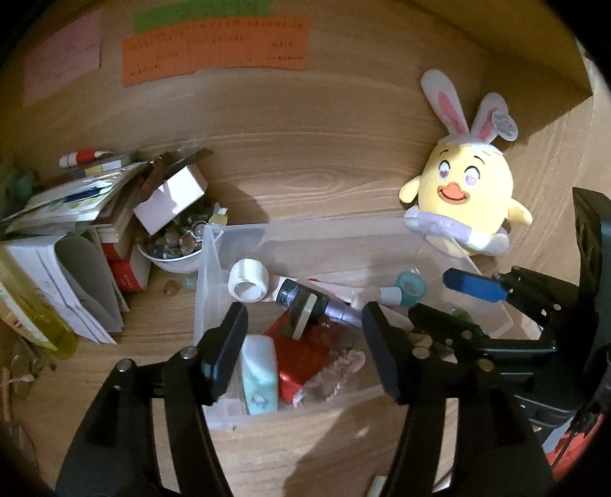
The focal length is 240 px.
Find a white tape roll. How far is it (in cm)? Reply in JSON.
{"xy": [248, 281], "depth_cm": 20.8}
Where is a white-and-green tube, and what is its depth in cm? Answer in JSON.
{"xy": [260, 374], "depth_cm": 14.1}
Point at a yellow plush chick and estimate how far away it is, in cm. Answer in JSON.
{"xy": [466, 202], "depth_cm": 24.8}
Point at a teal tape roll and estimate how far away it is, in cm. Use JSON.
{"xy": [411, 287], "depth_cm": 24.3}
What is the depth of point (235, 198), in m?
0.296
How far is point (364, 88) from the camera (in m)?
0.241
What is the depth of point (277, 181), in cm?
30.0
